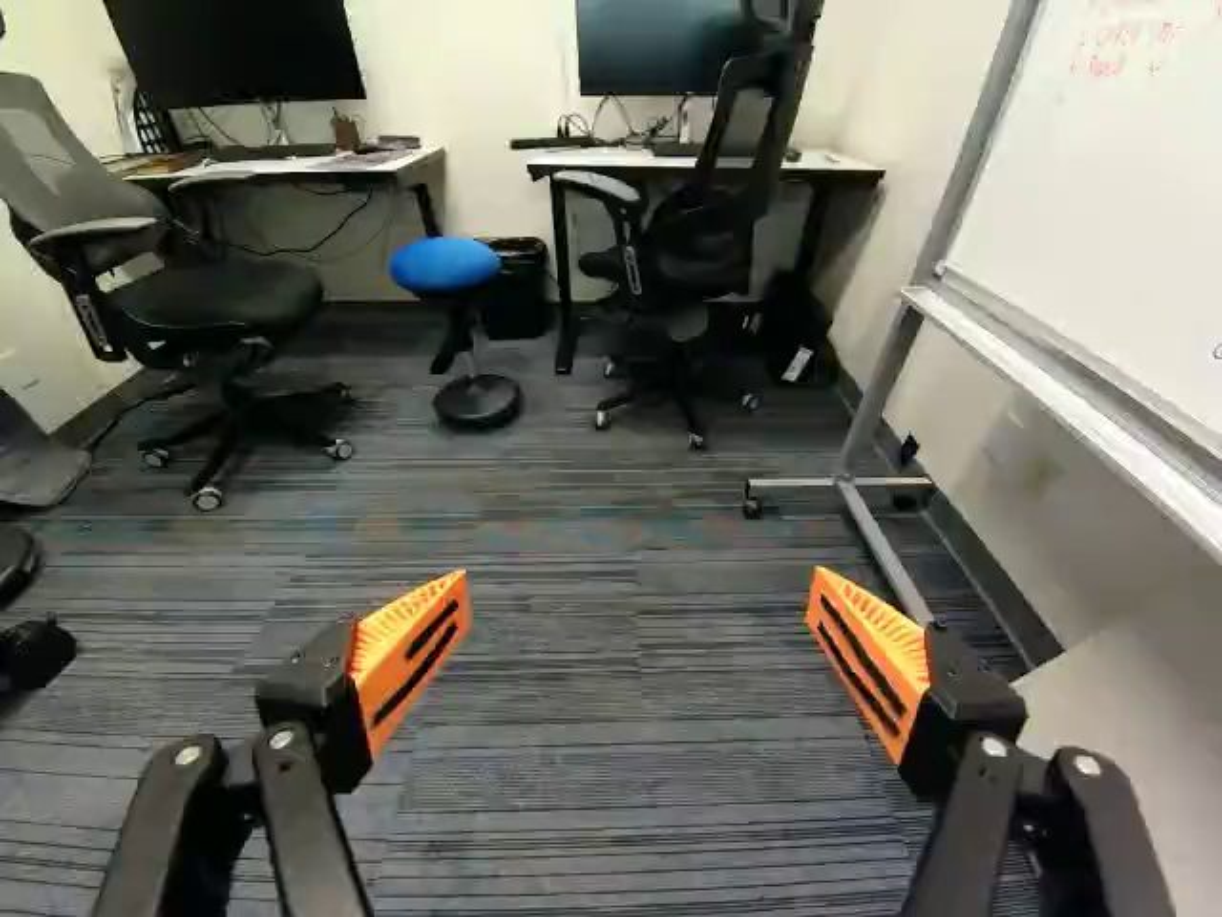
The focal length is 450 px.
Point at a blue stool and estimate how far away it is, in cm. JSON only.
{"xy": [443, 268], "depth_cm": 129.2}
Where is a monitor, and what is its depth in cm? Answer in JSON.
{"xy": [197, 52], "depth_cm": 153.2}
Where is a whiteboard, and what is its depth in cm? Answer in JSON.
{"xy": [1089, 234], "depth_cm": 61.0}
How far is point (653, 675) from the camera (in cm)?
100.0
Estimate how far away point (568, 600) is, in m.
1.142
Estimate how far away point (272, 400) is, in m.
1.621
